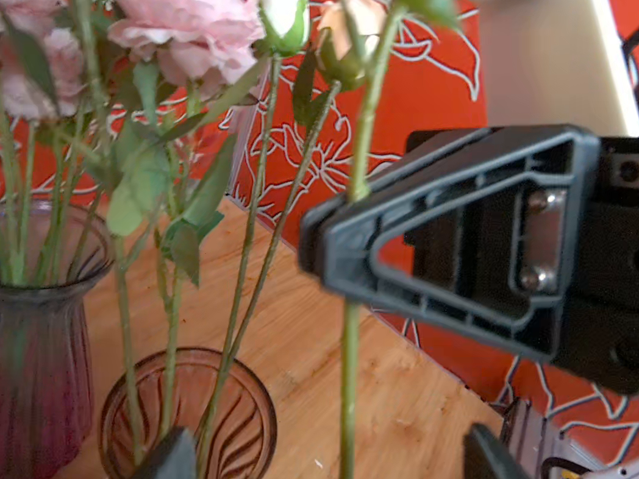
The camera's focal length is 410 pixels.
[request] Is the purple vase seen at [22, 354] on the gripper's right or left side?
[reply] left
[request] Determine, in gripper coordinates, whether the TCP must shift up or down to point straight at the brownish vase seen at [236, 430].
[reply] down
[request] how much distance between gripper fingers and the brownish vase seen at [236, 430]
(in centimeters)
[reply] 19.4
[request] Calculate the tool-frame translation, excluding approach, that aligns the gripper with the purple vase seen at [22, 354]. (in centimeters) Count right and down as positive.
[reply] [-22.0, 13.3]
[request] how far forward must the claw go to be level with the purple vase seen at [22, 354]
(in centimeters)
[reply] 16.1
